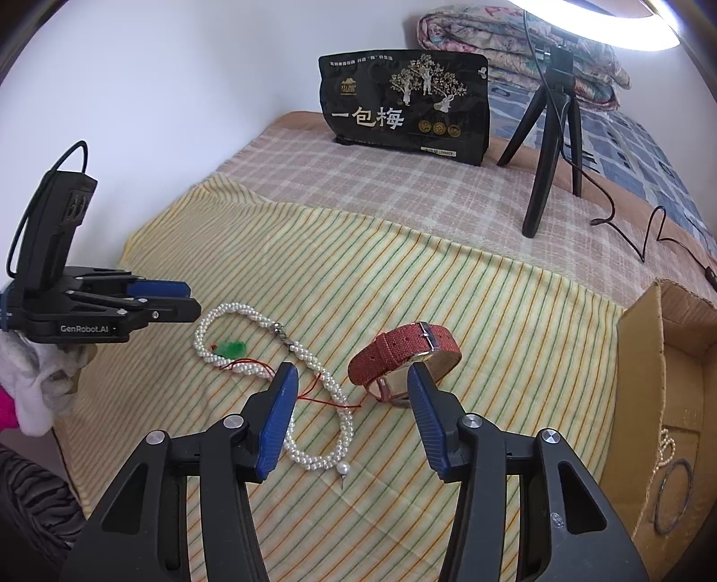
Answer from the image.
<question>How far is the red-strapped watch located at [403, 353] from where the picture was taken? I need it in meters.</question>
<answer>0.131m.</answer>
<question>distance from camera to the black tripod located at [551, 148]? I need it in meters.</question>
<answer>0.179m.</answer>
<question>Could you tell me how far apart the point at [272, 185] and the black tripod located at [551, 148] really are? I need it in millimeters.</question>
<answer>331mm.</answer>
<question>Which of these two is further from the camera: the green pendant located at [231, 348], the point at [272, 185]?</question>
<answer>The point at [272, 185].</answer>
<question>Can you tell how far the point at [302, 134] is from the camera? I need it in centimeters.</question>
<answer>42.2cm.</answer>
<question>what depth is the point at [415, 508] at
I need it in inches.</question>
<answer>4.9in.</answer>
